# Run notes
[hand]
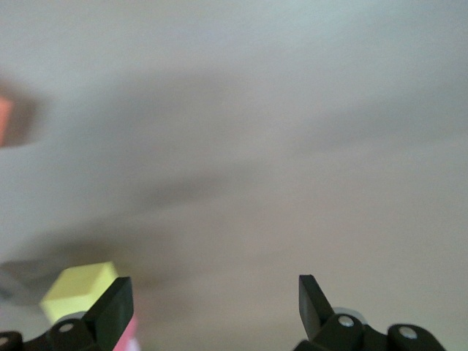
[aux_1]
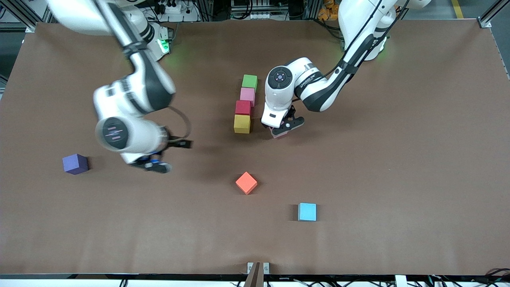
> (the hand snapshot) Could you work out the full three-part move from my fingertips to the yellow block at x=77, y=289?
The fingertips need to go 19.2 centimetres to the left, 10.9 centimetres down and 18.9 centimetres forward.
